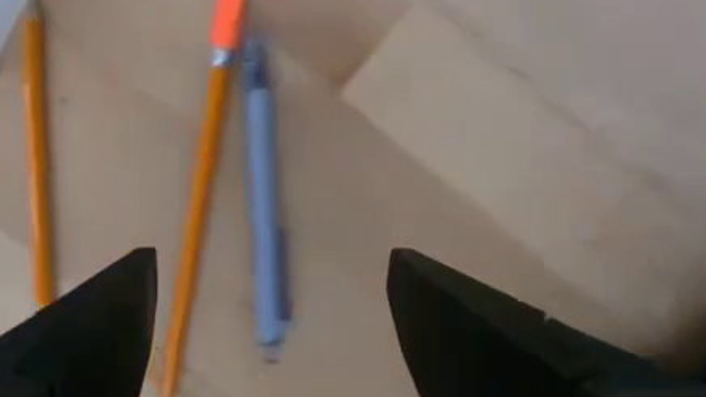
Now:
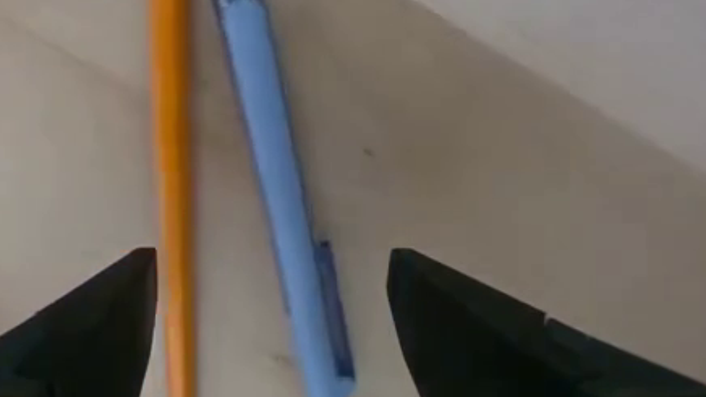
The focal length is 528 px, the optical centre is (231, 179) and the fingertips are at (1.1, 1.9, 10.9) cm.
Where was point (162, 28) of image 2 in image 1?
[212, 97]
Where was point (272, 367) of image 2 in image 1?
[237, 309]
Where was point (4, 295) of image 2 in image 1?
[76, 243]
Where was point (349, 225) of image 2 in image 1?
[299, 221]
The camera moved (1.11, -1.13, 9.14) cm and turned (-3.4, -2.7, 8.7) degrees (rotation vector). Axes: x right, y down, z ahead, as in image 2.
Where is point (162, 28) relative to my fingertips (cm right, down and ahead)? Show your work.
In image 1: (212, 97)
Lens distortion: small
Without the rotation = (212, 97) rotated by (3.4, 2.7, -8.7) degrees = (222, 67)
Shift in x = 222 - 162 = 60 px
Pixels from centre = 222 - 231 = -9 px
Depth = (focal length * move right - pixels from centre * move ahead) / shift = (528 * 1.11 - (-9) * 9.14) / 60 = (586.08 - (-82.26)) / 60 = 668.34 / 60 = 11.1 cm
Right of the camera = (x - centre x) * depth / focal length = (162 - 231) * 11.1 / 528 = -1.5 cm
Down from the camera = (y - centre y) * depth / focal length = (28 - 179) * 11.1 / 528 = -3.2 cm
From the fingertips = (right, down, depth) - fingertips = (-1.5, -3.2, 11.1) - (1.1, 1.9, 10.9) = (-2.6, -5.1, 0.2) cm
Between the fingers? no
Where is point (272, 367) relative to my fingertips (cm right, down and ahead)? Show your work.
In image 1: (237, 309)
Lens distortion: small
Without the rotation = (237, 309) rotated by (3.4, 2.7, -8.7) degrees = (279, 272)
Shift in y = 272 - 367 = -95 px
Pixels from centre = 272 - 179 = 93 px
Depth = (focal length * move down - pixels from centre * move ahead) / shift = (528 * (-1.13) - 93 * 9.14) / (-95) = (-596.64 - 850.02) / (-95) = -1446.66 / (-95) = 15.2 cm
Right of the camera = (x - centre x) * depth / focal length = (272 - 231) * 15.2 / 528 = 1.2 cm
Down from the camera = (y - centre y) * depth / focal length = (367 - 179) * 15.2 / 528 = 5.4 cm
From the fingertips = (right, down, depth) - fingertips = (1.2, 5.4, 15.2) - (1.1, 1.9, 10.9) = (0.1, 3.5, 4.3) cm
Between the fingers? no
